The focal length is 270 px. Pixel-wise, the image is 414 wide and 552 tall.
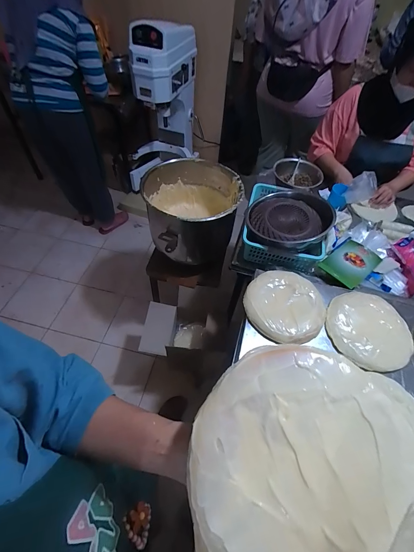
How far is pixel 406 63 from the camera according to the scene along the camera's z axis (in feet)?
2.847

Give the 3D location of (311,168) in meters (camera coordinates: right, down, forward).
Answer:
(0.423, -0.436, 1.100)

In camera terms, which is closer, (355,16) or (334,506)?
(334,506)

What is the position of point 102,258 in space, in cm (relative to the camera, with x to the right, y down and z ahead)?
(-65.4, -11.2, 170.1)

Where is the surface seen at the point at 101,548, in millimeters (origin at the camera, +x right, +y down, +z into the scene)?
(-115, 297, 294)

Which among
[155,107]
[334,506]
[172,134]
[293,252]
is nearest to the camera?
[334,506]

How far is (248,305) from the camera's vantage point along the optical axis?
0.689 metres

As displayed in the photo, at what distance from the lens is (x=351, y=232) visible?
35.67 inches

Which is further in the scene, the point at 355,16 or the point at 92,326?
the point at 92,326

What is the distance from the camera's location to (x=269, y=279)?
716 mm

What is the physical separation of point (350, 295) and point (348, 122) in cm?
76.8

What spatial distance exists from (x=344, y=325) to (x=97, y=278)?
1.372 m

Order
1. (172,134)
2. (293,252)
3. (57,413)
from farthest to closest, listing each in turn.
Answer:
1. (172,134)
2. (293,252)
3. (57,413)

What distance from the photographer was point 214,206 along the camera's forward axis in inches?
45.86

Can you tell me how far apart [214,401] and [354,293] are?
59.5cm

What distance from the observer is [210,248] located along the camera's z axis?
103.5 centimetres

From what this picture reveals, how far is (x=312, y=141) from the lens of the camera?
3.828ft

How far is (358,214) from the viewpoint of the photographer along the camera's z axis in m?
1.038

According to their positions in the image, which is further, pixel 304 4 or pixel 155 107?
pixel 155 107

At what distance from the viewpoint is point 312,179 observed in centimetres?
112.0

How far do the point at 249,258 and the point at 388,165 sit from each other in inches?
29.24

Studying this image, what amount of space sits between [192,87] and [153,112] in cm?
25.2
